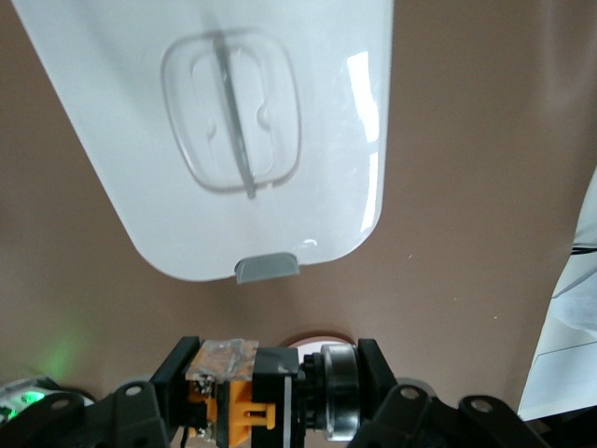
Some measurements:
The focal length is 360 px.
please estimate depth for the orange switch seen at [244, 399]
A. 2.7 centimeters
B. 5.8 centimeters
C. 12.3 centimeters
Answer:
C
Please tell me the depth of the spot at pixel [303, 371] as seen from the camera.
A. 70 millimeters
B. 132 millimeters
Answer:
B
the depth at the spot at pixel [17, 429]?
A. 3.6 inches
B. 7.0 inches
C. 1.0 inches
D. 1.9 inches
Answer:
A
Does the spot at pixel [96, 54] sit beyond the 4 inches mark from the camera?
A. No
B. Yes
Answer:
B
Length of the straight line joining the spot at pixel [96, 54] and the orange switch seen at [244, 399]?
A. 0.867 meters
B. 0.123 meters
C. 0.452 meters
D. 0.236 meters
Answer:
D
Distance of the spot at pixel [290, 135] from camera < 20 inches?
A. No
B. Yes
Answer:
B
